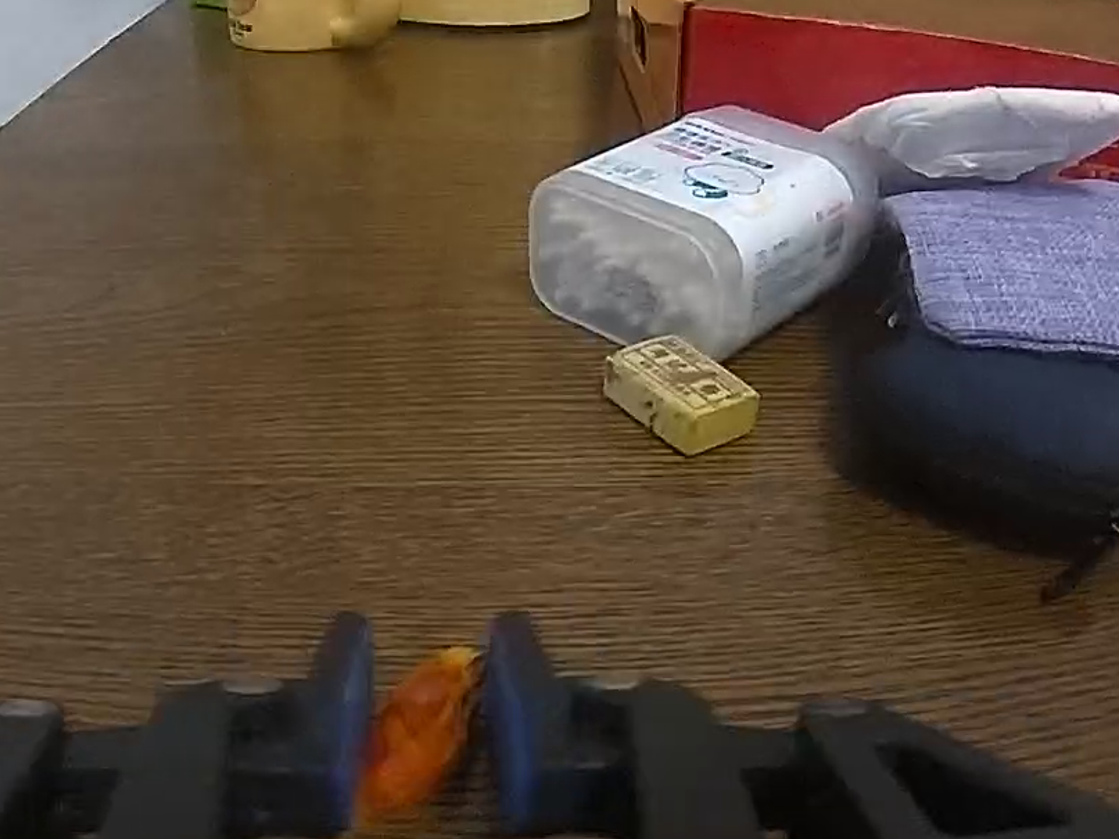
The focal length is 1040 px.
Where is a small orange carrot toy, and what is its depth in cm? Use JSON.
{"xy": [422, 725], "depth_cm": 15.0}
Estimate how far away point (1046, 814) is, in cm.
7.1
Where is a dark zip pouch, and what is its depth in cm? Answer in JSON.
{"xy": [1037, 450], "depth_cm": 18.4}
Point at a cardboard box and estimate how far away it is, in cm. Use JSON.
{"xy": [799, 36], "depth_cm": 30.9}
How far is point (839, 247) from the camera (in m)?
0.27
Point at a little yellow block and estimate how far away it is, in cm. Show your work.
Pixel: (660, 380)
Edge pixels: (619, 351), (739, 436)
Apparent size = sqrt((739 - 619)^2 + (436 - 351)^2) = 147 px
Actual size: about 3.5 cm
Depth = focal length * actual size / apparent size = 1040 * 3.5 / 147 = 24.8 cm
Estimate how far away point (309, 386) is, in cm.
25.6
